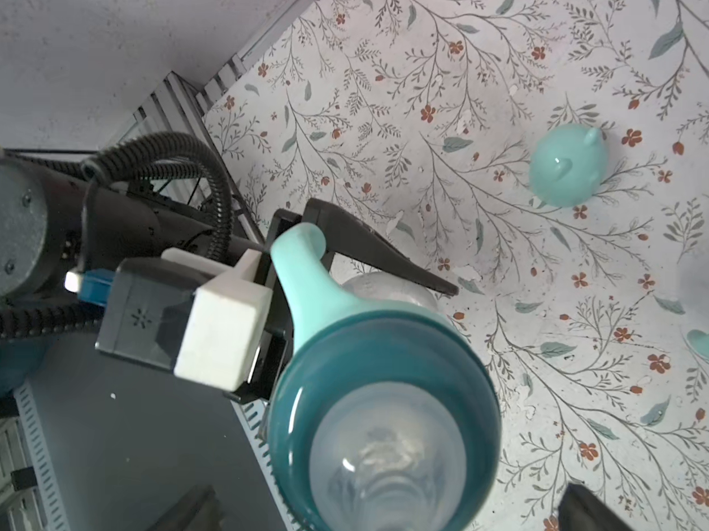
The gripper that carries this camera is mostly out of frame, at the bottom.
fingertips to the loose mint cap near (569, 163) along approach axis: 284 mm.
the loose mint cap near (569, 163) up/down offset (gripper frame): 34 mm up.
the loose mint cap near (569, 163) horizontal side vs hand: Right.
